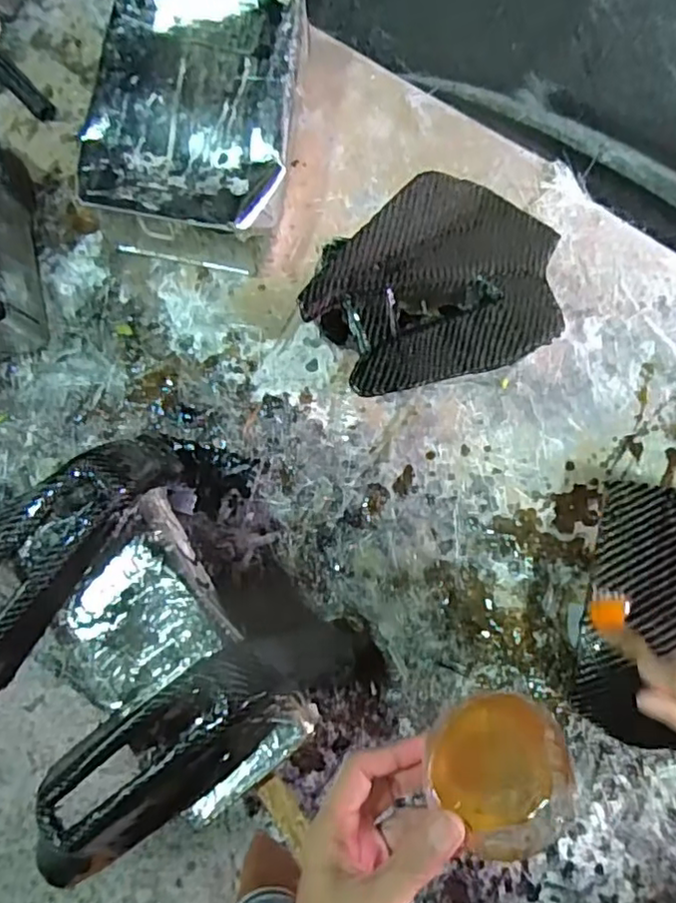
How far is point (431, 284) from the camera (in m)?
0.46
